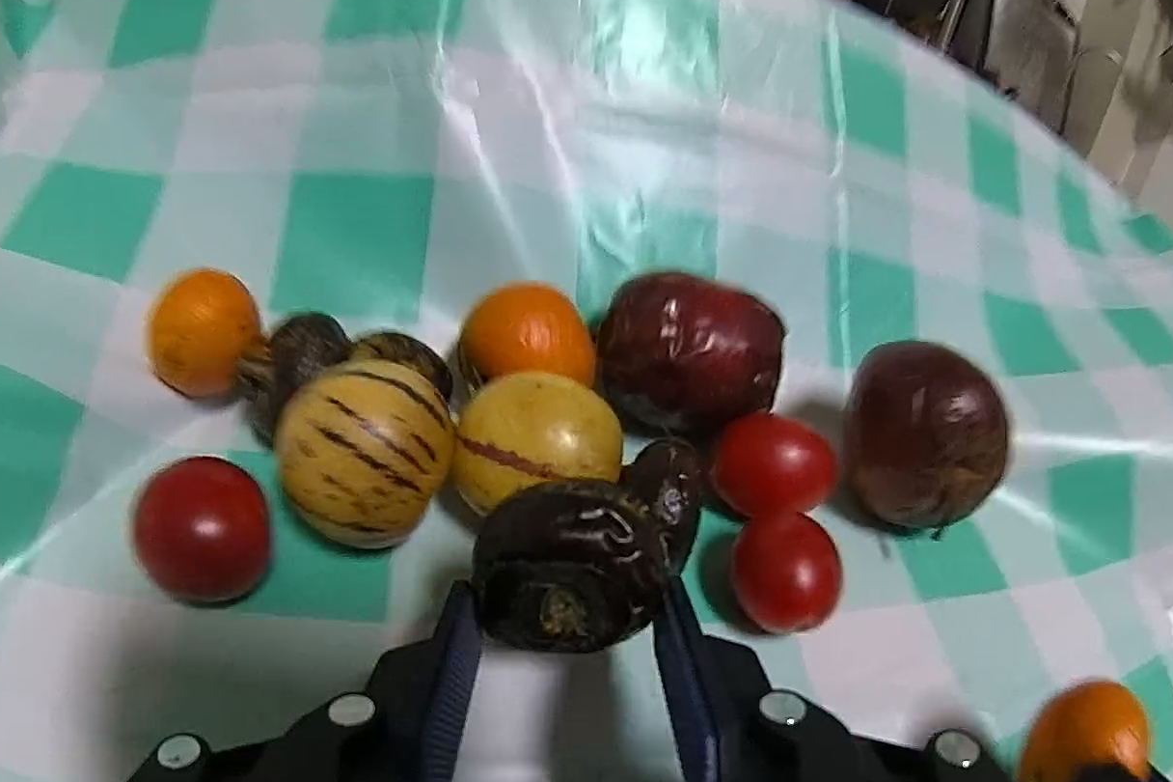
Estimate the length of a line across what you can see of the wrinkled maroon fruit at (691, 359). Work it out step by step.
True size ≈ 6.1 cm
Edges: (594, 337), (779, 380)
Size in the image = √((779 - 594)² + (380 - 337)²) = 190 px
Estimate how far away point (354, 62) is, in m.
0.180
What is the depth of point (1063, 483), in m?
0.209
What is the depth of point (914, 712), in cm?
14.3
